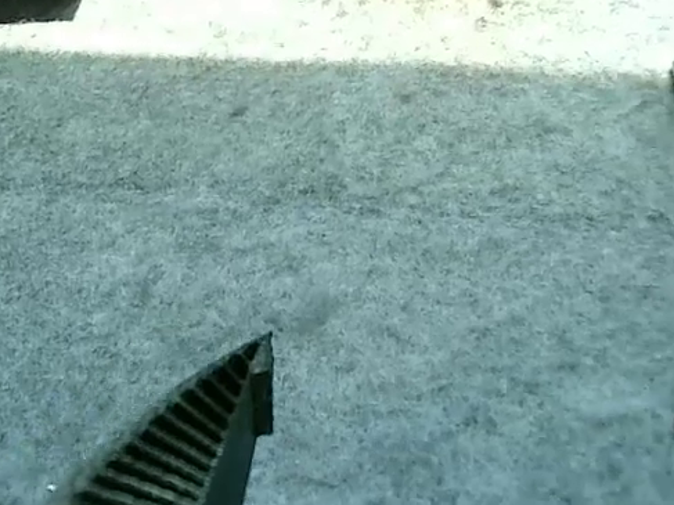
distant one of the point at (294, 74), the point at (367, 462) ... the point at (294, 74)
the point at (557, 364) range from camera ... 0.184 m
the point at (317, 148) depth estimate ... 0.228 m
